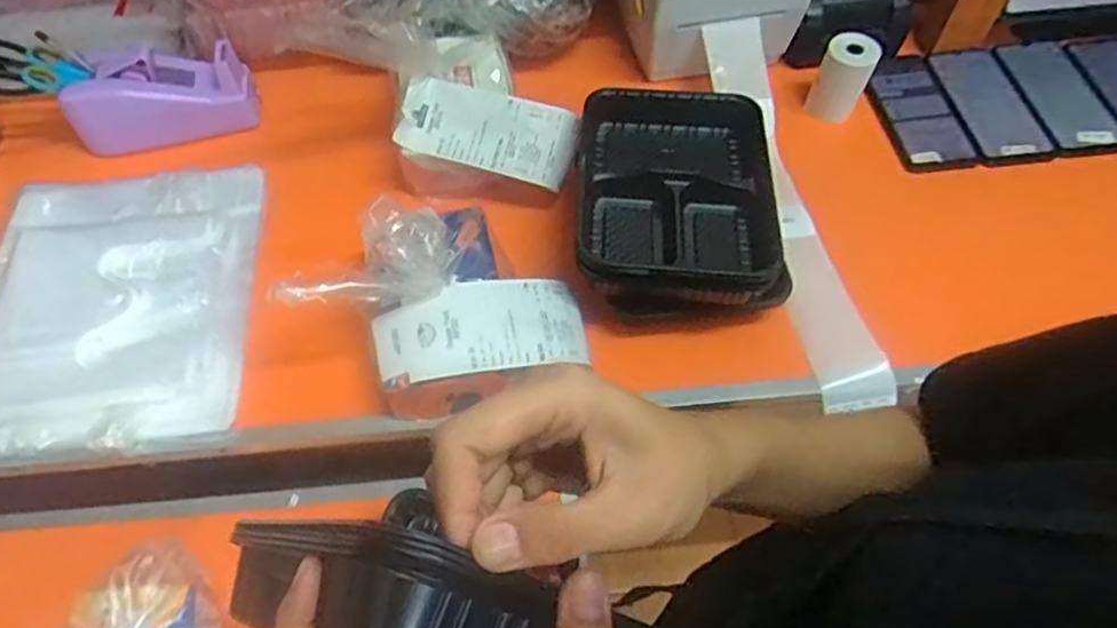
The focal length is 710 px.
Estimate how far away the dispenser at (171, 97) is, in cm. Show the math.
Edge pixels: (63, 115), (253, 78)
Real size: about 21.8 cm
Size in pixels = sqrt((253 - 63)^2 + (115 - 78)^2) = 194 px
Distance = focal length * real size / size in pixels = 710 * 21.8 / 194 = 79.8 cm
